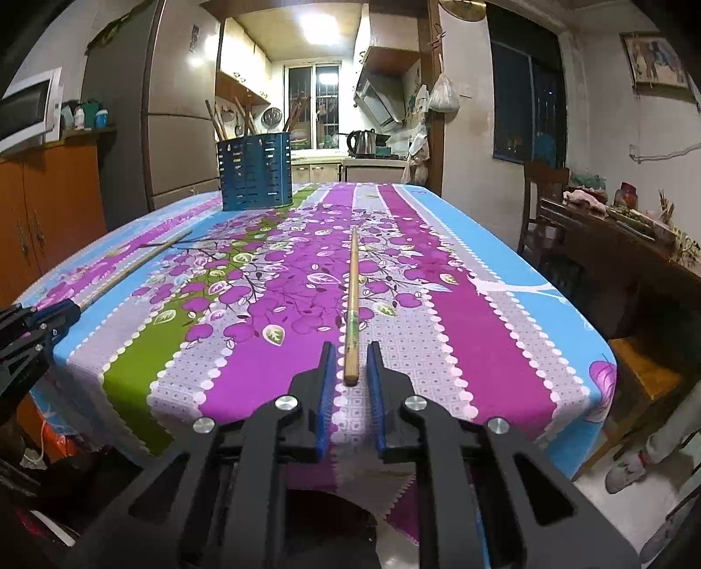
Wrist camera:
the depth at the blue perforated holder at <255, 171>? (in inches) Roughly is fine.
17

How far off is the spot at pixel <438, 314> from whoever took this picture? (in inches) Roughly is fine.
7

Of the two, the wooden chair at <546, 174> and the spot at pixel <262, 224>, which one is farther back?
wooden chair at <546, 174>

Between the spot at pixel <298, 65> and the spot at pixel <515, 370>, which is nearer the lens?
spot at pixel <515, 370>

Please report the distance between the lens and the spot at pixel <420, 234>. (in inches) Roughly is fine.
13

